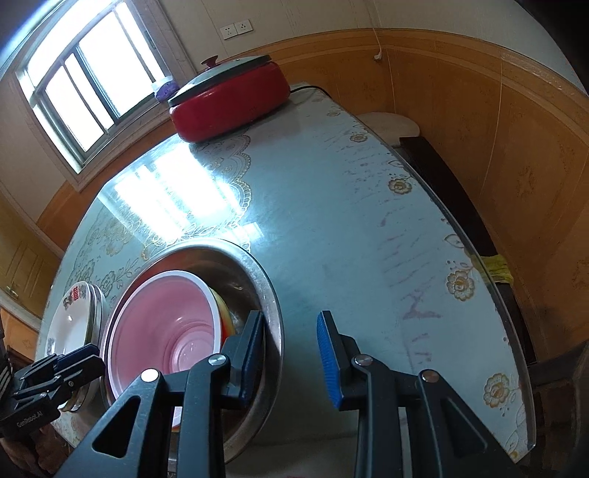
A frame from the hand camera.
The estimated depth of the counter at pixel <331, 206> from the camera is 9.1 inches.
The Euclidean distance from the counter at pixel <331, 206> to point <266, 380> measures 7.2 inches.
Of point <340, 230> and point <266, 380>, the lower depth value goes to point <266, 380>.
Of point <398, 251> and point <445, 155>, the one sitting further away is point <445, 155>.
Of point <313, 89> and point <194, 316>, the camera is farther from point <313, 89>.
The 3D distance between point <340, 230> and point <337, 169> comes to 4.0 inches.
